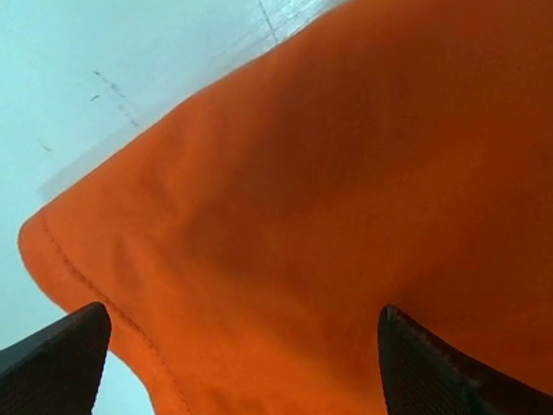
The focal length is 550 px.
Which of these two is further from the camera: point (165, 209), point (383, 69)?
Point (165, 209).

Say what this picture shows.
A piece of orange fabric with a stitched edge lies on a pale, scuffed surface, with two dark gripper fingers at the bottom of the view.

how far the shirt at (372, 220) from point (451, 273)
About 0.9 inches.

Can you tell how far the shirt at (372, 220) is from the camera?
About 5.4 inches.

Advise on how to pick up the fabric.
Pinch a fold or edge and lift gently.

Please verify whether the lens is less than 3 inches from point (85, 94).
Nope.

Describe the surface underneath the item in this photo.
It is a pale, smooth surface with a few dark scuff marks.

